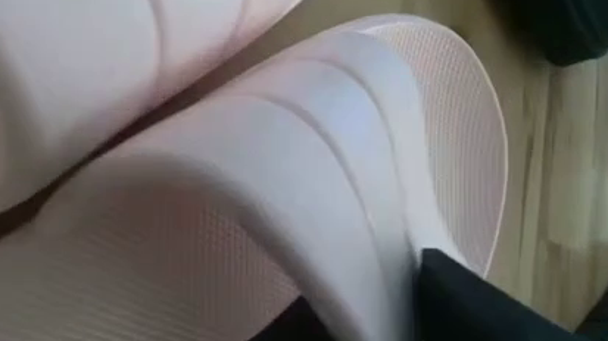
Operator: Could you tell me how far apart point column 183, row 288 and point column 246, row 307 really are in millimeters? Digits only.
Robot: 17
Operator: Could you tell me how far apart point column 47, row 140 and point column 124, row 74 really are in millimeters? Digits only.
Robot: 19
Operator: Could you tell me how far apart point column 209, row 121 and point column 81, row 110 really are in millimeters? Digits only.
Robot: 24
Operator: Could you estimate how far point column 183, row 288 is from the camera in millimeters? Digits only.
Robot: 115
